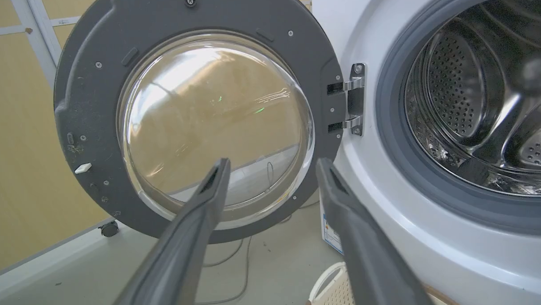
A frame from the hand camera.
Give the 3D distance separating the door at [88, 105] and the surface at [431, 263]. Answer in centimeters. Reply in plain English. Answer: From the door at [88, 105] to the surface at [431, 263] it is 62.2 centimetres.
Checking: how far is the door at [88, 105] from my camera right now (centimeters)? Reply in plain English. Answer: From the viewpoint of this photo, the door at [88, 105] is 28.9 centimetres away.
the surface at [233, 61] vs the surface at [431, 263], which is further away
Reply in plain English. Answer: Out of the surface at [233, 61] and the surface at [431, 263], the one further from the camera is the surface at [431, 263].
